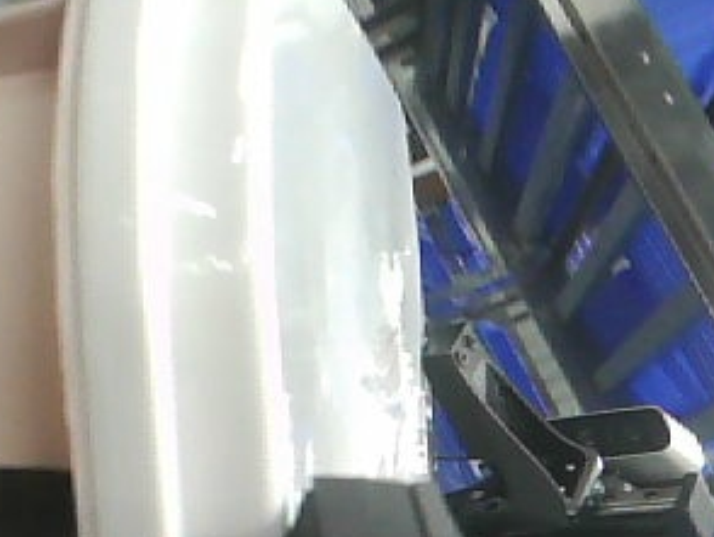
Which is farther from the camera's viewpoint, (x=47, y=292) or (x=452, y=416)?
(x=452, y=416)

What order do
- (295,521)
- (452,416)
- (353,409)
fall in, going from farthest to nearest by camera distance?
1. (452,416)
2. (353,409)
3. (295,521)

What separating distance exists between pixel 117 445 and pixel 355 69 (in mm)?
73

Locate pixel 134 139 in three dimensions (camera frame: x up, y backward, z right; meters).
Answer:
(0.011, -0.099, -0.018)

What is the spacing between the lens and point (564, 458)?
1.385ft

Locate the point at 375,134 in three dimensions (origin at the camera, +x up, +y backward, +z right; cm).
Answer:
(1.8, -16.1, 0.2)

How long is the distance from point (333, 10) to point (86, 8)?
43 mm

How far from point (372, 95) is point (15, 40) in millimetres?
52

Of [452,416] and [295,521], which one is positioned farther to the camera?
[452,416]

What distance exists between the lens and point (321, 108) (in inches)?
5.44

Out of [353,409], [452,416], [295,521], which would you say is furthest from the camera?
[452,416]

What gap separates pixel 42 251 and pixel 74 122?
0.061ft

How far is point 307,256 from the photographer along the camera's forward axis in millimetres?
130

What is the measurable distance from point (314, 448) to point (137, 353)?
0.035 m

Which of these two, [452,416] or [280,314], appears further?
[452,416]

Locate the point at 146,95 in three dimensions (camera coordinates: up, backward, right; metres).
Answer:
(0.015, -0.101, -0.018)

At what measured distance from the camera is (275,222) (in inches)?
4.58

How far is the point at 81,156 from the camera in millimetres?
98

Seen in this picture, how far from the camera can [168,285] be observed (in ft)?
0.317

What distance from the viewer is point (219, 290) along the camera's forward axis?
98 millimetres

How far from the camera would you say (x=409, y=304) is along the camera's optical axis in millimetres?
179

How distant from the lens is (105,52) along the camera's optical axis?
102 millimetres
